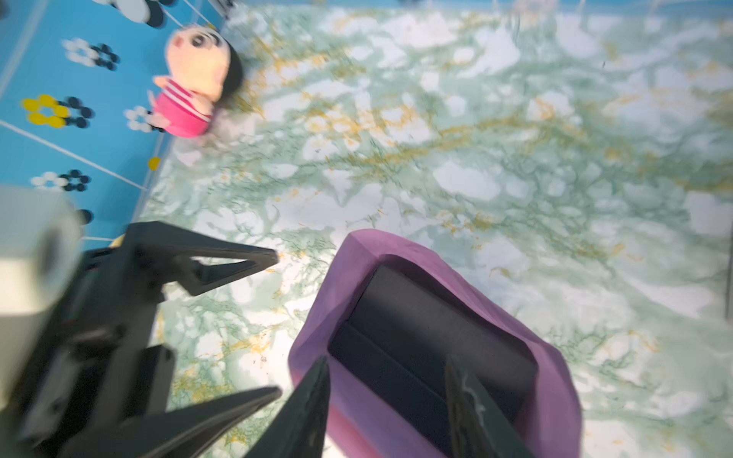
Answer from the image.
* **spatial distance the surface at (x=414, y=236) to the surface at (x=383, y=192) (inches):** 3
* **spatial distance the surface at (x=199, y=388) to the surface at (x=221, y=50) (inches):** 20
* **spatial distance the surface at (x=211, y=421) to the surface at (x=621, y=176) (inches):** 17
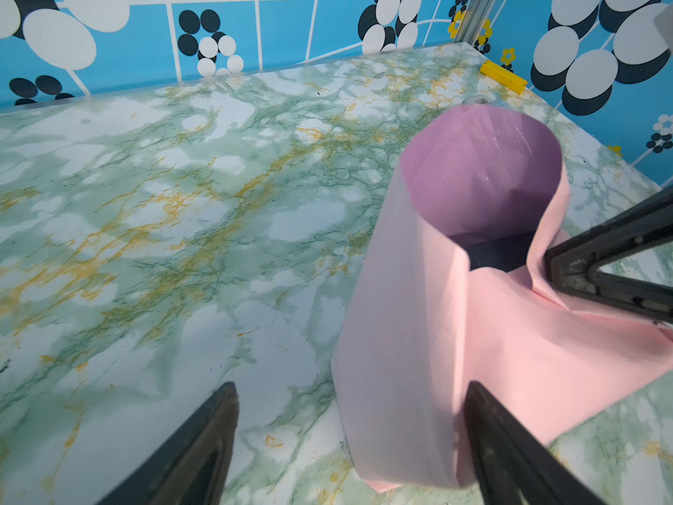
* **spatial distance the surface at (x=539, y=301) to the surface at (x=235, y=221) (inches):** 10
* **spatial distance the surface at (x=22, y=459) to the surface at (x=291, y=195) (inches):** 10
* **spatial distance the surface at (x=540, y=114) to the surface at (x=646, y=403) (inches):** 18
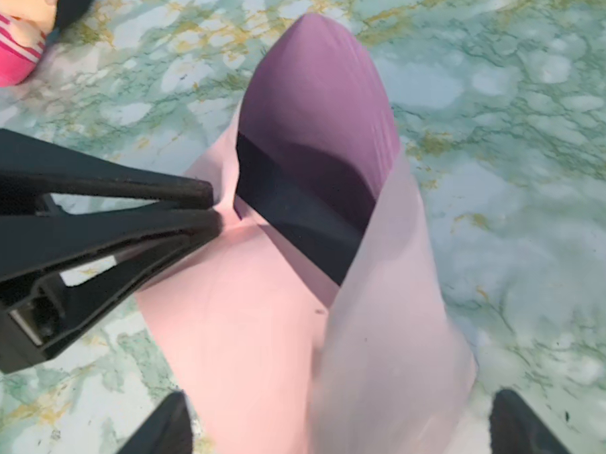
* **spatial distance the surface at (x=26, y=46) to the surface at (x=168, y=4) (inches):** 7
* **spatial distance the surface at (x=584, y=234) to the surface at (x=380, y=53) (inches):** 8
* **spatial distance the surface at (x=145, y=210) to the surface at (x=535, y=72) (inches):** 11
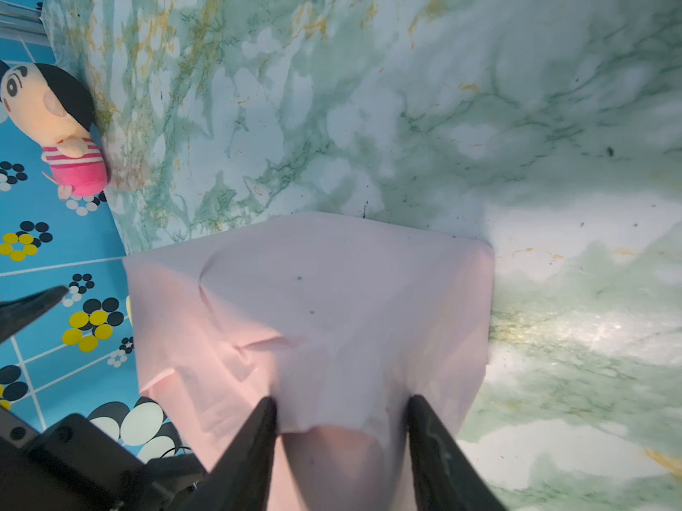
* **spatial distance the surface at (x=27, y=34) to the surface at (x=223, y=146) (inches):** 22
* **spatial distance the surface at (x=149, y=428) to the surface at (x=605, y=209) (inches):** 32
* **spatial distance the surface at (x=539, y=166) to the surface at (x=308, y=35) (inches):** 7
